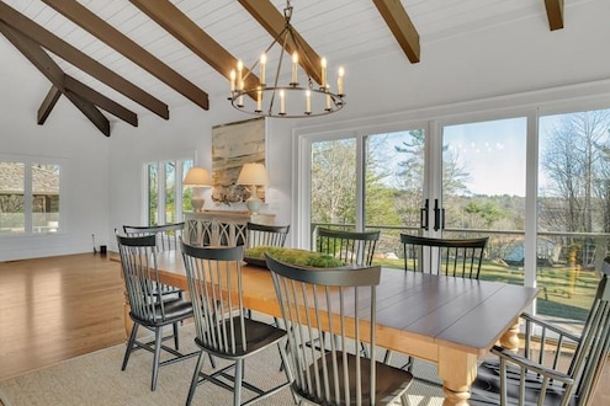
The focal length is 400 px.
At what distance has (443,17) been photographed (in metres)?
3.62

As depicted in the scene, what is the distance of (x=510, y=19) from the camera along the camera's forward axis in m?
3.45

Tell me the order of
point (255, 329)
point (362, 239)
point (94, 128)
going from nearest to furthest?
point (255, 329) → point (362, 239) → point (94, 128)

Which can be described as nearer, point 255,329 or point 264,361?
point 255,329

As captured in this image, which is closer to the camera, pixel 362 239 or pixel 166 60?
pixel 362 239

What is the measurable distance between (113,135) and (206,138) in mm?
3486

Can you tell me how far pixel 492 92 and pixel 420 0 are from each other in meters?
1.04

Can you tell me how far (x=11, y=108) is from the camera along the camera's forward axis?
7.70m

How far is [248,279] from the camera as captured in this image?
2.45m

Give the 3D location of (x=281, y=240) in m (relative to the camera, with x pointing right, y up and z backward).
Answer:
(-0.22, -0.36, -3.79)

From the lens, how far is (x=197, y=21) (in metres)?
4.40

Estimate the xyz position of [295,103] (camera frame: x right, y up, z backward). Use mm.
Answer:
(-124, 1267, -5069)

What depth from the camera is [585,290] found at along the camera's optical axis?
3.28m

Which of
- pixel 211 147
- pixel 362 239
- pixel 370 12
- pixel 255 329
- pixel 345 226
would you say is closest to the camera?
pixel 255 329

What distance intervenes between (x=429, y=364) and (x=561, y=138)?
7.25 ft

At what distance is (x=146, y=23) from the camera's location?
469 cm

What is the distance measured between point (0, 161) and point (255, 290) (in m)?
7.80

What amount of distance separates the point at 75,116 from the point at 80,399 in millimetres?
7470

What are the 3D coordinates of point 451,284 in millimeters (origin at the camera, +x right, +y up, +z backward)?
(866, -484, -2323)

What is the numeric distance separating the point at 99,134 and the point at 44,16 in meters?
3.96

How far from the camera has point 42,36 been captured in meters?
5.39

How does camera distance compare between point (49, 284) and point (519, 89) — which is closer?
point (519, 89)

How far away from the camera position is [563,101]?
3271 millimetres
